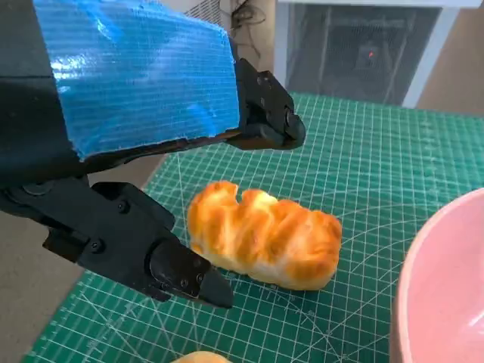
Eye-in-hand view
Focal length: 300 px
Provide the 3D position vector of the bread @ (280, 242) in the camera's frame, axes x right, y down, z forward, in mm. (25, 38, 190)
